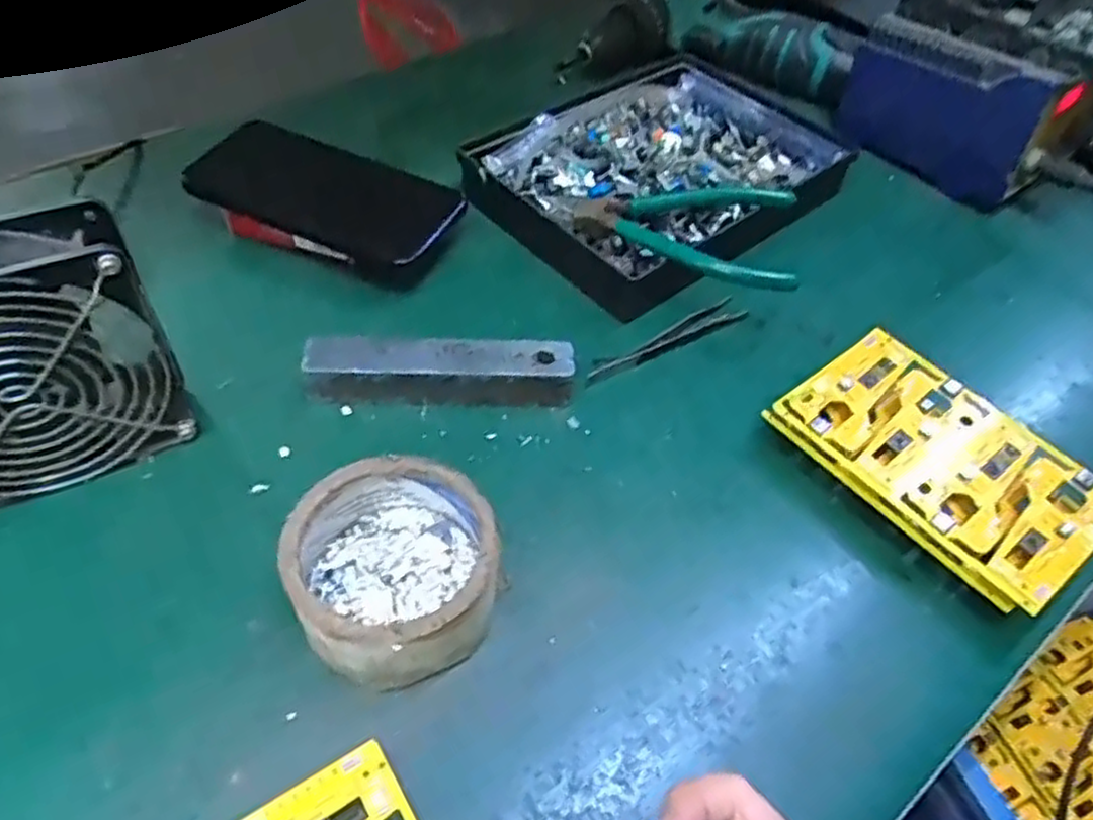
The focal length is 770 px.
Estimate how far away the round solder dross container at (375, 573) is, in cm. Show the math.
Edges: (388, 454), (388, 690)
True size across the line of sight ≈ 9.9 cm
Apparent size = 690 − 454 = 236 px
Distance from the camera = focal length × true size / apparent size = 770 × 9.9 / 236 = 32.3 cm
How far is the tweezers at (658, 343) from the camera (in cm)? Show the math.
Edges: (585, 381), (745, 310)
True size across the line of sight ≈ 10.3 cm
Apparent size = √((745 − 585)² + (381 − 310)²) = 175 px
Distance from the camera = focal length × true size / apparent size = 770 × 10.3 / 175 = 45.3 cm
